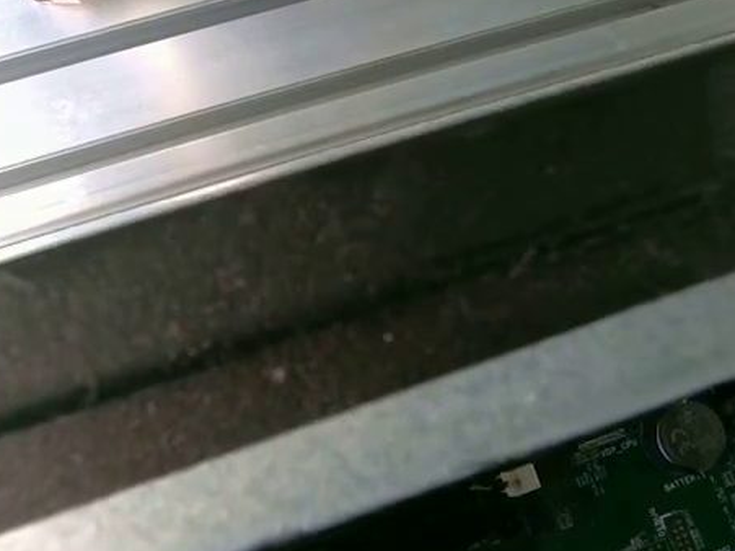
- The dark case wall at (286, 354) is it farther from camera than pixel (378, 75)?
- No.
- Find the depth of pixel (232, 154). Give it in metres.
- 0.220m.
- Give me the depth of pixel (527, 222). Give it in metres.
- 0.037m.
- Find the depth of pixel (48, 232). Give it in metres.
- 0.208m.
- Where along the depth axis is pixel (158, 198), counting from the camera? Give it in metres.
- 0.214m.
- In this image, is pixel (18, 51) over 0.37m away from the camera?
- No.
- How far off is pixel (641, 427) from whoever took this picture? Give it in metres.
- 0.189m.
